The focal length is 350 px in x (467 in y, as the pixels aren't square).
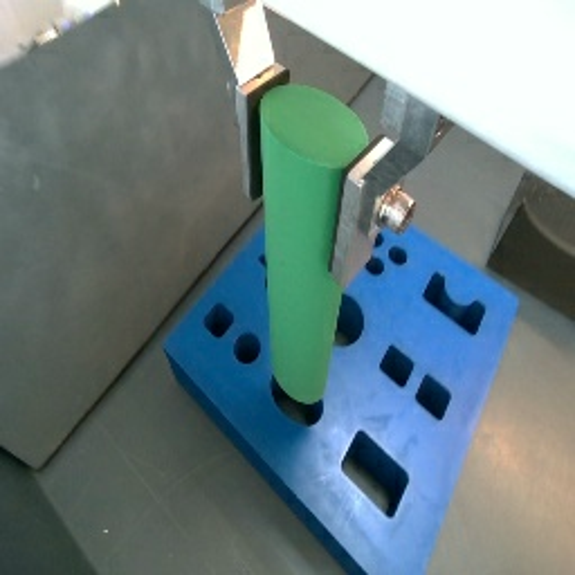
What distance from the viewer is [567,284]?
353mm

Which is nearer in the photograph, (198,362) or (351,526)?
(351,526)

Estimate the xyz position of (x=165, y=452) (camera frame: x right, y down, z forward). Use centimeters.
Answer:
(-10.1, 10.6, 30.5)

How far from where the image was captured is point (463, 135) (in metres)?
0.510

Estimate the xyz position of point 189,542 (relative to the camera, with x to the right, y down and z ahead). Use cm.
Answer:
(-7.2, 14.9, 27.4)

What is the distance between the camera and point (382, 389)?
27.9 centimetres

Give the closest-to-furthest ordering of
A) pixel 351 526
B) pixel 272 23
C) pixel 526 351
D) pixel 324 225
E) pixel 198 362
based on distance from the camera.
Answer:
1. pixel 324 225
2. pixel 351 526
3. pixel 198 362
4. pixel 526 351
5. pixel 272 23

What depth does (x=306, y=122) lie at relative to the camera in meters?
0.128

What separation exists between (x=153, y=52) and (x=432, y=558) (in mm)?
424

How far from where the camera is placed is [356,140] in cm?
12.5

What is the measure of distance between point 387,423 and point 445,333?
8.5 cm

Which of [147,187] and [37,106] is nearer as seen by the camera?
[37,106]

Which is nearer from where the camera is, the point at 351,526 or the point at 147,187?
the point at 351,526

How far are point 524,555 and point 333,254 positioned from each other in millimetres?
271

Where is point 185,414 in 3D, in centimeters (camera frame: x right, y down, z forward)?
(-8.7, 8.5, 32.0)

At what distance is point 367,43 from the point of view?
79 millimetres

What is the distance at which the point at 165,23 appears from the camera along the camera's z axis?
0.358 meters

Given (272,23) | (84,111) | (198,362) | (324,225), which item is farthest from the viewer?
(272,23)

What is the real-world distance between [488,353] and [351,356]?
11.7 centimetres

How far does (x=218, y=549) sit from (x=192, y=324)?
13.6cm

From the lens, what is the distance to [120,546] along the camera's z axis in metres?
0.272

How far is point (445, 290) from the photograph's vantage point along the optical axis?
1.063ft

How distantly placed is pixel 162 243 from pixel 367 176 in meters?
0.286
